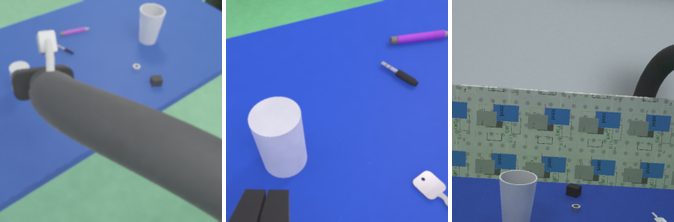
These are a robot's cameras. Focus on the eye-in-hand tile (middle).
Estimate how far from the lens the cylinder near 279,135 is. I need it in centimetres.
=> 21.2 cm
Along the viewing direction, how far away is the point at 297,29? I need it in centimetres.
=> 46.9 cm
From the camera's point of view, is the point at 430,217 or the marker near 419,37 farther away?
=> the marker near 419,37
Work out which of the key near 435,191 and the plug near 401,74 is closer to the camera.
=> the key
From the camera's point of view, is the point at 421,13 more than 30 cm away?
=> yes
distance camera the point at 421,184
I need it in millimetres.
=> 260 mm
